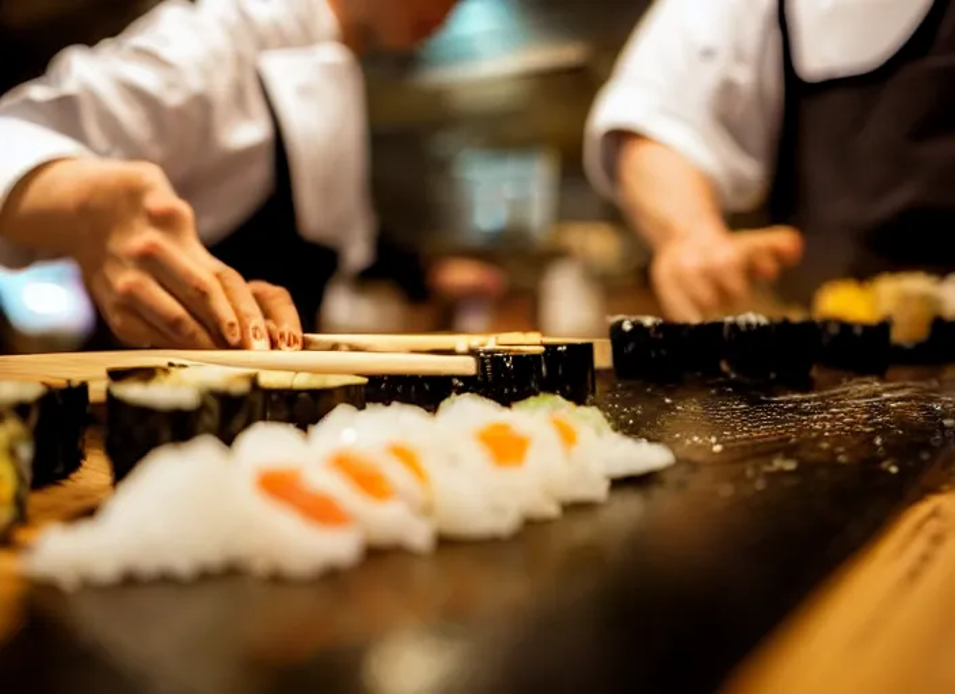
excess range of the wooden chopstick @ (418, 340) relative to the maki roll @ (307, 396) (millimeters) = 144
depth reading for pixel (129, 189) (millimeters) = 817
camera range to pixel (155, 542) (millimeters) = 455
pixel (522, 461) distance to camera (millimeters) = 527
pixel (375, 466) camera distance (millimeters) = 496
